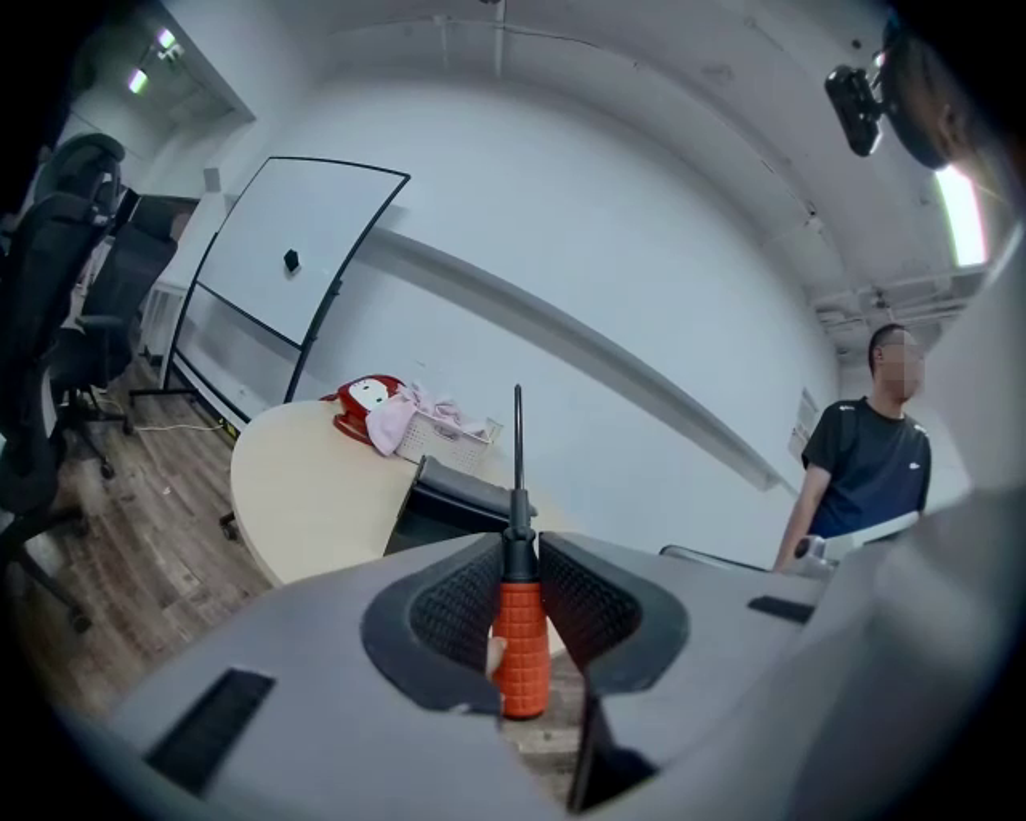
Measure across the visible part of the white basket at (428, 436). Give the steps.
True size ~ 22.5 cm
Edge pixels: (405, 430), (488, 448)
Apparent size = sqrt((488 - 405)**2 + (448 - 430)**2) = 85 px
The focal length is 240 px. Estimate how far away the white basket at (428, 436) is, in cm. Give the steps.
Depth = focal length * true size / apparent size = 240 * 22.5 / 85 = 63.5 cm
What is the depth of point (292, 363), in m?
0.911
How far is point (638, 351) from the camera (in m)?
1.036
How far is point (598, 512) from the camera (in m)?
1.192
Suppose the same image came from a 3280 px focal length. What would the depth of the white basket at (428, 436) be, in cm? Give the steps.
Depth = focal length * true size / apparent size = 3280 * 22.5 / 85 = 868.2 cm
